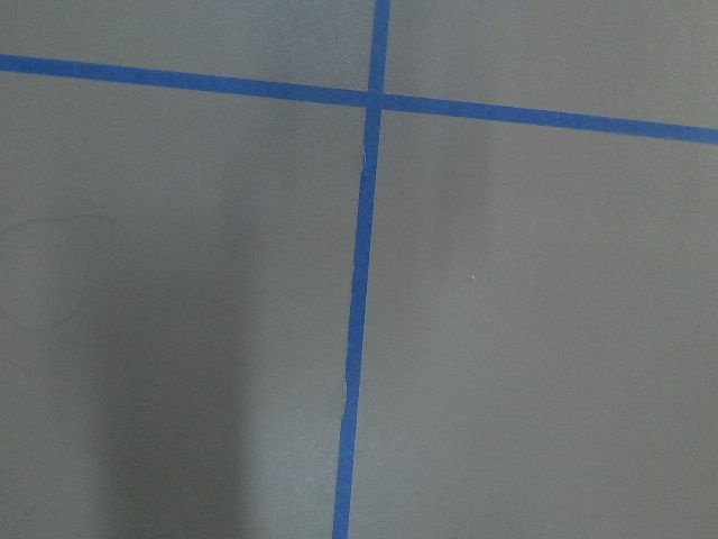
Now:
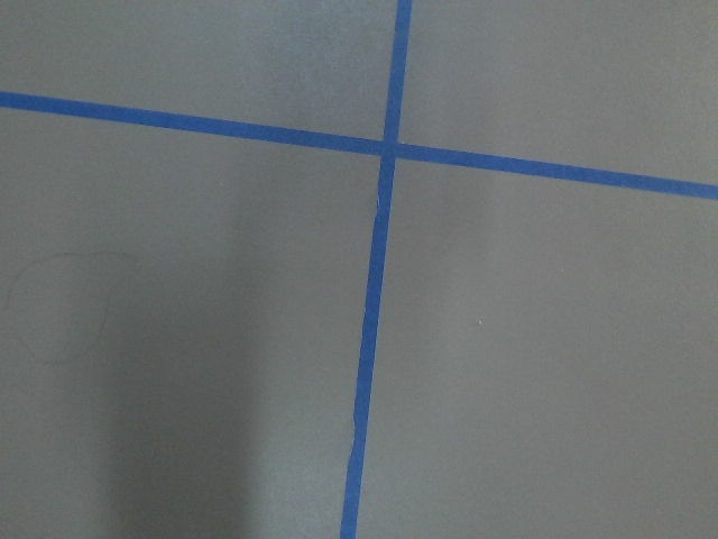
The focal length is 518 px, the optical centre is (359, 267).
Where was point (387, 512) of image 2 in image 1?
[382, 471]
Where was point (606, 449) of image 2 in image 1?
[603, 403]
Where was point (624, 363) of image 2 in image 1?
[621, 316]
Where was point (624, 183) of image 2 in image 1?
[621, 130]
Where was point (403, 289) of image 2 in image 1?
[392, 245]
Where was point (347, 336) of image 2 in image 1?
[336, 295]
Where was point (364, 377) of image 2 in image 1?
[354, 337]
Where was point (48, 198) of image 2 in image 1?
[22, 161]
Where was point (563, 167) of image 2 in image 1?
[557, 115]
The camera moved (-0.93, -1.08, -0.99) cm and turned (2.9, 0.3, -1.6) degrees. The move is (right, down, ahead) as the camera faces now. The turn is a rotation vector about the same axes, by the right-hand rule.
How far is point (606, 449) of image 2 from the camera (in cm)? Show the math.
In image 1: (603, 403)
Lens distortion: small
Corrected for the turn = (603, 403) rotated by (-2.9, -0.3, 1.6) degrees = (599, 438)
Shift in y = 438 − 449 = -11 px
Pixels from centre = 438 − 267 = 171 px
Depth = (focal length × move down − pixels from centre × move ahead) / shift = (518 × (-1.08) − 171 × (-0.99)) / (-11) = (-559.44 − (-169.29)) / (-11) = -390.15 / (-11) = 35.5 cm
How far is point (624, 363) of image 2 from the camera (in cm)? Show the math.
In image 1: (621, 316)
Lens distortion: small
Corrected for the turn = (621, 316) rotated by (-2.9, -0.3, 1.6) degrees = (617, 350)
Shift in y = 350 − 363 = -13 px
Pixels from centre = 350 − 267 = 83 px
Depth = (focal length × move down − pixels from centre × move ahead) / shift = (518 × (-1.08) − 83 × (-0.99)) / (-13) = (-559.44 − (-82.17)) / (-13) = -477.27 / (-13) = 36.7 cm
